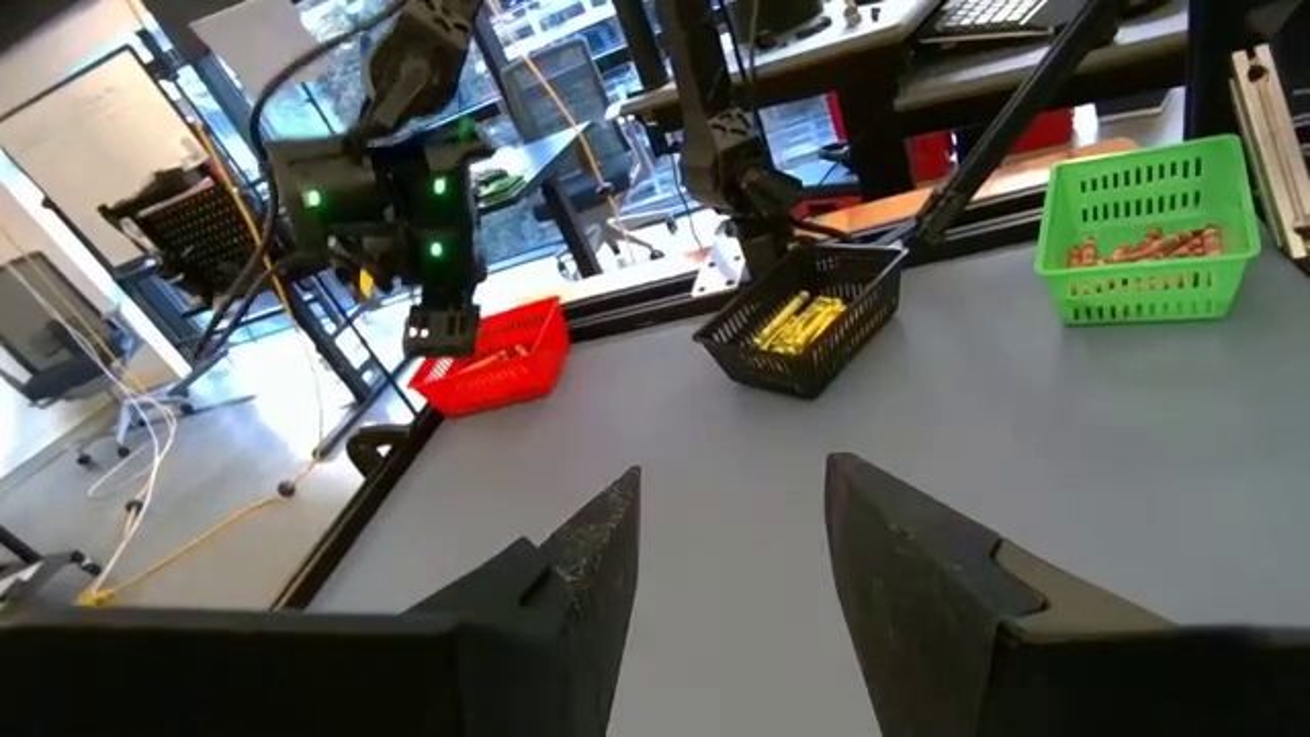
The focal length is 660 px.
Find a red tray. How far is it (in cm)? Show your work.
Location: (506, 375)
Opposite edges: (410, 386), (567, 341)
Size in pixels = √((567 - 410)² + (386 - 341)²) = 163 px
Actual size ≈ 17.0 cm
Depth = focal length × actual size / size in pixels = 660 × 17.0 / 163 = 68.8 cm
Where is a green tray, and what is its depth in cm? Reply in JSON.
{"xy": [1175, 187], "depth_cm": 48.9}
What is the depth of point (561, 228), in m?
2.360
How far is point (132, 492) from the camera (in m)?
3.255
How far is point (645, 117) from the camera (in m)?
1.067
